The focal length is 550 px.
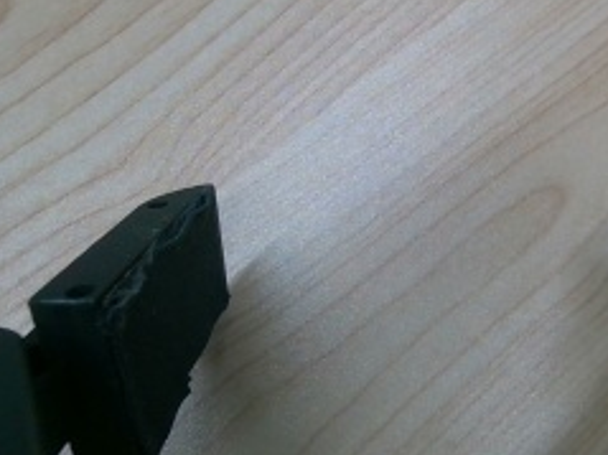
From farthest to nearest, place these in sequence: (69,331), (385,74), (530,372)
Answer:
1. (385,74)
2. (530,372)
3. (69,331)

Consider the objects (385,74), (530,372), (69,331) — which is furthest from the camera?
(385,74)

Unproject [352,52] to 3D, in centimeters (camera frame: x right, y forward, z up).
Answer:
(1.1, 12.6, 4.0)

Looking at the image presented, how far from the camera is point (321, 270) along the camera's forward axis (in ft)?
0.345

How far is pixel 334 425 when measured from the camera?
0.093 m

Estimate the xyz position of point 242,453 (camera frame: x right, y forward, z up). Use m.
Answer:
(-0.010, 0.094, -0.037)

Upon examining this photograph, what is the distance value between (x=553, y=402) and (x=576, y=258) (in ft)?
0.091

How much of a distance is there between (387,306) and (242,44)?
0.071 m

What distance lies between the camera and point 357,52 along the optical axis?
126mm

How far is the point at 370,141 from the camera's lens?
115 millimetres

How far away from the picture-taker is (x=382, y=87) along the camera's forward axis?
121 millimetres

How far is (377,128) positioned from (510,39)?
0.039 metres

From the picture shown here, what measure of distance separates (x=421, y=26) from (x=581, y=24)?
3.8 cm

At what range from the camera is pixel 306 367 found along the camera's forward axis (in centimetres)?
9.8

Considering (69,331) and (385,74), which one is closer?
(69,331)

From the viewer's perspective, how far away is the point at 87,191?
0.393 feet

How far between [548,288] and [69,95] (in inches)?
4.31

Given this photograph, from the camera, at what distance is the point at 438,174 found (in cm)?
11.0

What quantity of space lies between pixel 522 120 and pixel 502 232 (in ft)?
0.089

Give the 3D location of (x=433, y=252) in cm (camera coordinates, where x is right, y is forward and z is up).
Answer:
(2.5, 10.3, -0.5)

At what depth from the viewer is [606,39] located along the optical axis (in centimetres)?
11.8

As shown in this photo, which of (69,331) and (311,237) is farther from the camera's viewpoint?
(311,237)

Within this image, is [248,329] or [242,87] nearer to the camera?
[248,329]
